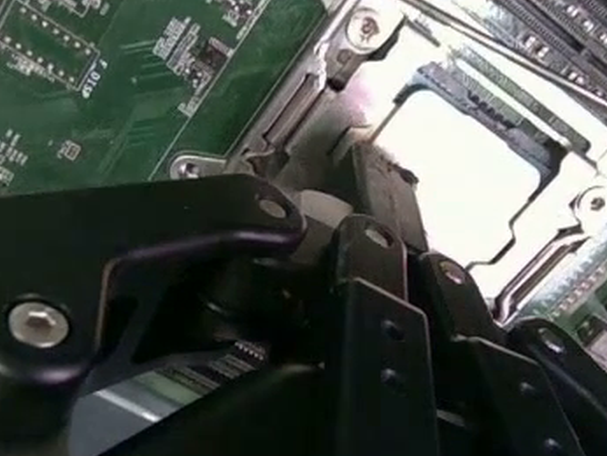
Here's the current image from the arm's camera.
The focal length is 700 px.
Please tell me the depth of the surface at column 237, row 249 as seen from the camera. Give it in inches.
4.1 in.

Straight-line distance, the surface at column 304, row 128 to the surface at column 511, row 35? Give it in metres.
0.050 m.

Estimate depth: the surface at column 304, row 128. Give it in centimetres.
15.6 cm.

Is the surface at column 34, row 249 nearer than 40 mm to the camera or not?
Nope.

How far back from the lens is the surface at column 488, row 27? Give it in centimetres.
15.0 cm.

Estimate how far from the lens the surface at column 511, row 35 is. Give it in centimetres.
15.2 cm.

